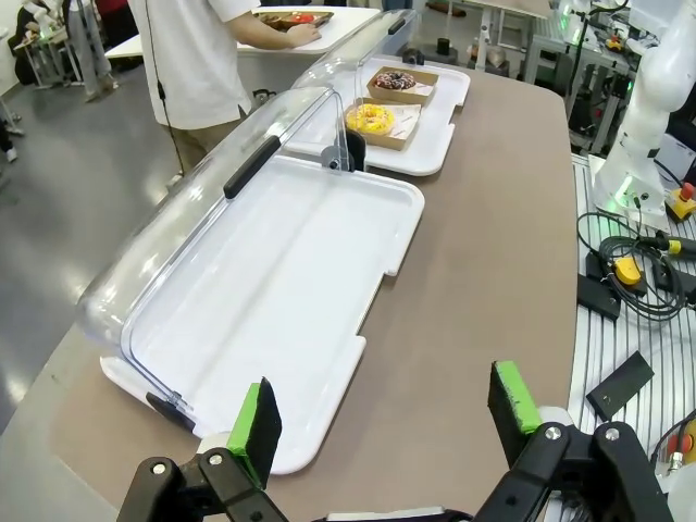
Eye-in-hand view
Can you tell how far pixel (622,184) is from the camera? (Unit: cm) 76.7cm
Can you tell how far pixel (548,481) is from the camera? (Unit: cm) 8.1cm
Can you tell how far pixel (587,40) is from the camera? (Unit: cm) 174.5cm
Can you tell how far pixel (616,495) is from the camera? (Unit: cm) 7.3cm
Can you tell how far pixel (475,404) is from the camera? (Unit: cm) 41.4cm
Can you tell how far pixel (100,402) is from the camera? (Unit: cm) 41.1cm
